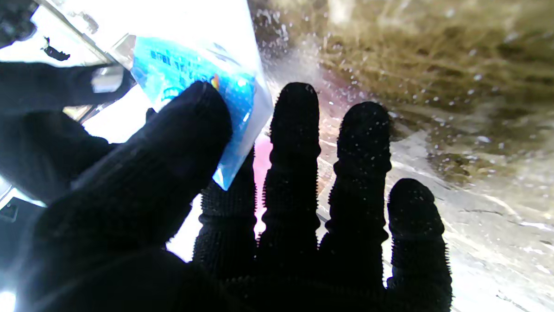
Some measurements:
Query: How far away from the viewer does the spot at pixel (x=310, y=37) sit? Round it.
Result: Around 9 cm.
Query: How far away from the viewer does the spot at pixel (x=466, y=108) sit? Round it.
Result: Around 7 cm.
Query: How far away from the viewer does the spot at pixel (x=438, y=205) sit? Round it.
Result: Around 13 cm.
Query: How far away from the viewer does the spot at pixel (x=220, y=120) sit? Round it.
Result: Around 8 cm.
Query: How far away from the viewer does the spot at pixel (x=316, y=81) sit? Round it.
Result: Around 11 cm.
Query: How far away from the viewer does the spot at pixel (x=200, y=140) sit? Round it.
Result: Around 7 cm.
